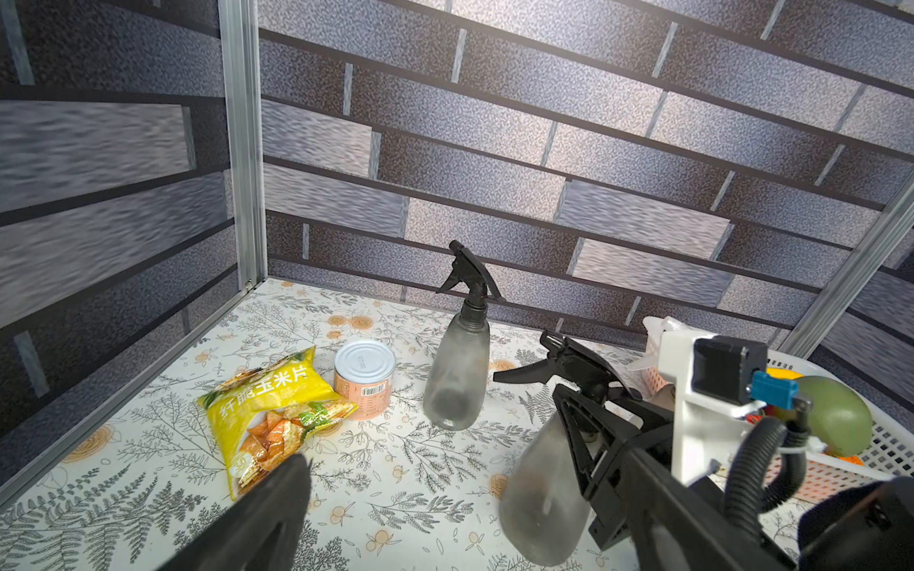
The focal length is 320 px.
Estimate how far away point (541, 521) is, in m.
0.301
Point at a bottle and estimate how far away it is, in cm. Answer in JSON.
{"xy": [455, 389], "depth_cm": 39.3}
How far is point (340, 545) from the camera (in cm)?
28.6
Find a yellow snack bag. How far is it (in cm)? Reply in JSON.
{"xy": [277, 403], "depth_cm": 34.2}
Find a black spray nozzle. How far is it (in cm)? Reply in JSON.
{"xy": [569, 361], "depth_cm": 26.6}
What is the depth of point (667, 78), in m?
0.540
